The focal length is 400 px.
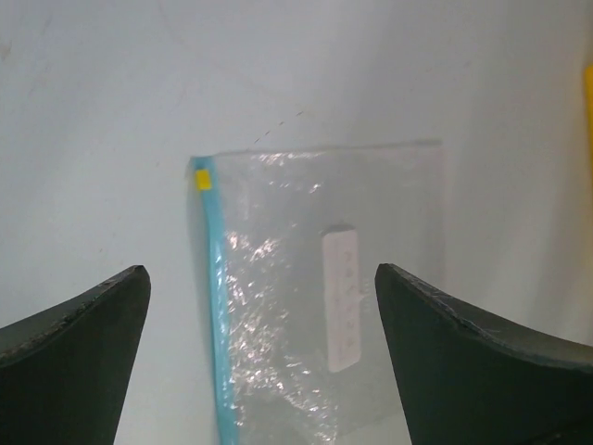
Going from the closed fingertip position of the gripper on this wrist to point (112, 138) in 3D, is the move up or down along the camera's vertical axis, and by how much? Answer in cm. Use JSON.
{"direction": "up", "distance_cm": 7.5}

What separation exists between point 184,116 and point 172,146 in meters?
0.023

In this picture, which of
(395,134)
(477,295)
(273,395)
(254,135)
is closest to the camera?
(254,135)

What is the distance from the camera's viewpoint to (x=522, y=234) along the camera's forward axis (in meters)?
0.495

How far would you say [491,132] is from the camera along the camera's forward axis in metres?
0.454

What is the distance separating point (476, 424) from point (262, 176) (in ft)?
0.828

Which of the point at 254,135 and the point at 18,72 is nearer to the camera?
the point at 18,72

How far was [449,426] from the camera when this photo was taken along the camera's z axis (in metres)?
0.094

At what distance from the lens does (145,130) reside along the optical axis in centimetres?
26.6

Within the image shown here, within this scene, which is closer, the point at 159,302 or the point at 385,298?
the point at 385,298

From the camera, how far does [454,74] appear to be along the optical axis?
417 mm

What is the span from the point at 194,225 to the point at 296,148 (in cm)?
10.5

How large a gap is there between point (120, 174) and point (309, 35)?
188 mm

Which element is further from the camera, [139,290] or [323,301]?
[323,301]

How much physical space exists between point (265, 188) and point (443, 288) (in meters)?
0.233

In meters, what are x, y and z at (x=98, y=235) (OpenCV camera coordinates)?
(-0.132, 0.009, 0.255)

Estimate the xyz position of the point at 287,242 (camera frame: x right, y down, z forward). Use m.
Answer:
(-0.008, 0.016, 0.330)

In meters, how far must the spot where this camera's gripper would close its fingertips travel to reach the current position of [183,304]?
0.162

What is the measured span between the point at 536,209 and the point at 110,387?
1.730 ft

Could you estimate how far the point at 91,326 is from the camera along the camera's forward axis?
0.097 meters

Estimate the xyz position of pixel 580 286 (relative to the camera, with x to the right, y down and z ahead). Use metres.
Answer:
(0.385, 0.087, 0.570)

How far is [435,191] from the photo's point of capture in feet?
1.364

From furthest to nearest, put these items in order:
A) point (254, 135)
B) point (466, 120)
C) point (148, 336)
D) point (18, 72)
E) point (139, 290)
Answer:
1. point (466, 120)
2. point (254, 135)
3. point (148, 336)
4. point (18, 72)
5. point (139, 290)

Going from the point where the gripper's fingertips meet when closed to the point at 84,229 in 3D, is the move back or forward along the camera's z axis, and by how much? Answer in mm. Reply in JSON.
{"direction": "forward", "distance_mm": 101}

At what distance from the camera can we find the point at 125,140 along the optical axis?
0.259 meters

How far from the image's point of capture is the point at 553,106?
510 mm

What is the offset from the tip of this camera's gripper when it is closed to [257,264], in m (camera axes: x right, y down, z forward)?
(-0.018, 0.014, 0.169)
